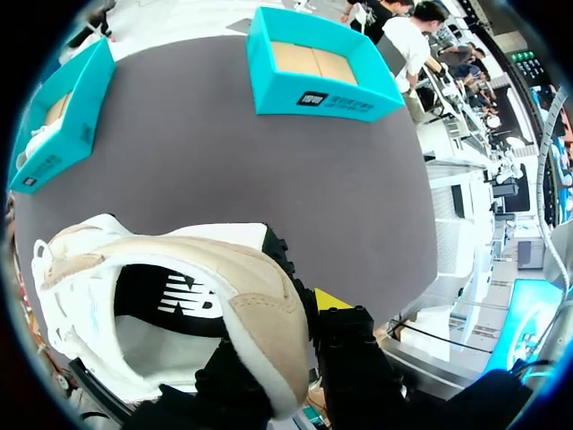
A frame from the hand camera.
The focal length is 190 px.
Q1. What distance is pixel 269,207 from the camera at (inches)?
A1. Around 14.5 inches.

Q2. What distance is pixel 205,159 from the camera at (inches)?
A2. Around 12.5 inches.

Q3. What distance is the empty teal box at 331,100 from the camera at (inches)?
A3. Around 14.0 inches.

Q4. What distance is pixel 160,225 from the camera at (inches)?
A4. Around 11.0 inches.

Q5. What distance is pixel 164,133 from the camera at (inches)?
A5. Around 10.9 inches.

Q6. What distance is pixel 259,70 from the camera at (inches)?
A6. Around 11.4 inches.

